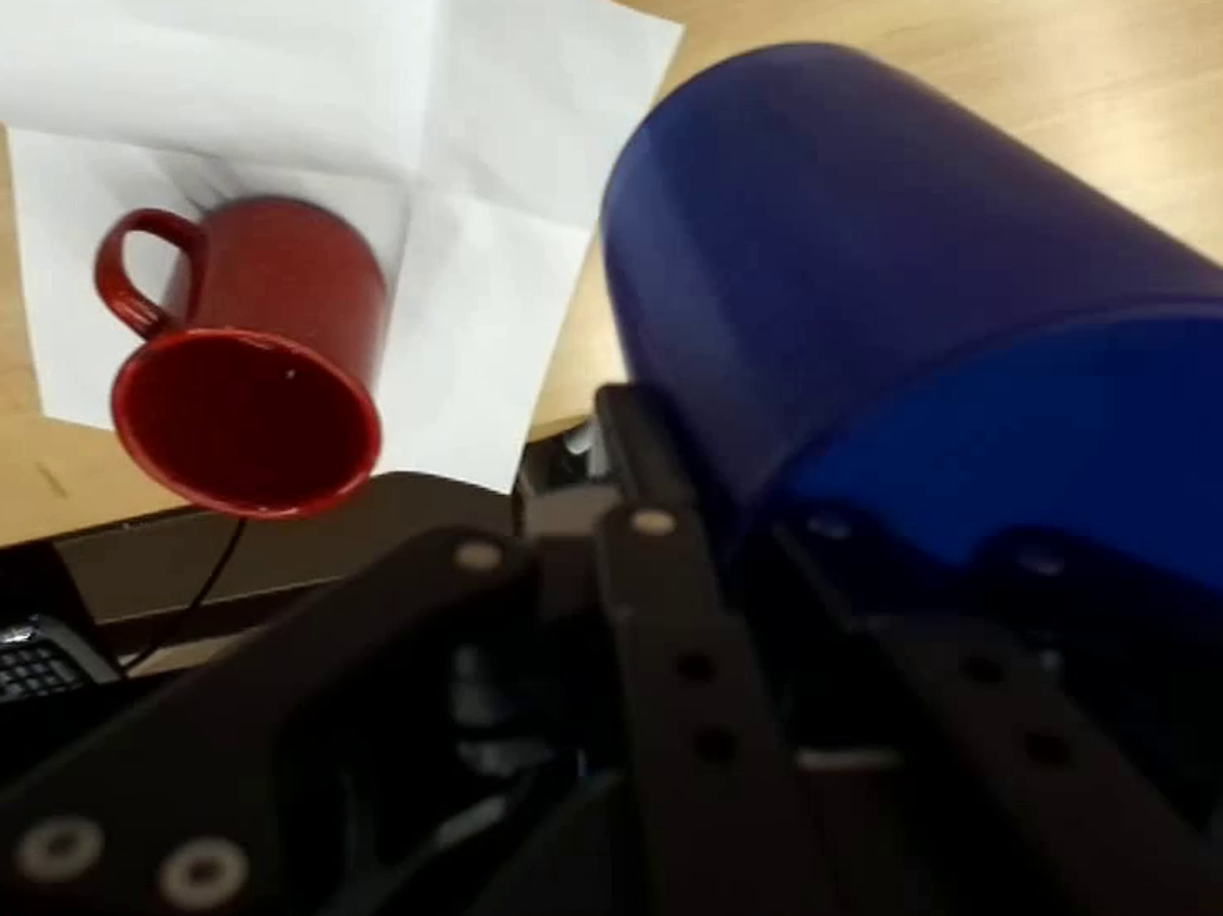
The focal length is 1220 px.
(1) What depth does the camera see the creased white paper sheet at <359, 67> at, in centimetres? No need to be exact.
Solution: approximately 36 centimetres
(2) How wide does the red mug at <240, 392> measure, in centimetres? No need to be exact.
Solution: approximately 8 centimetres
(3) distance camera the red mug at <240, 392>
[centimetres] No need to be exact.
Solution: approximately 45 centimetres
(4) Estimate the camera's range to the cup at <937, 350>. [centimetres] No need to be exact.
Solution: approximately 12 centimetres
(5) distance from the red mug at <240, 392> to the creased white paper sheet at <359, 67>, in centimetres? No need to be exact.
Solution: approximately 14 centimetres
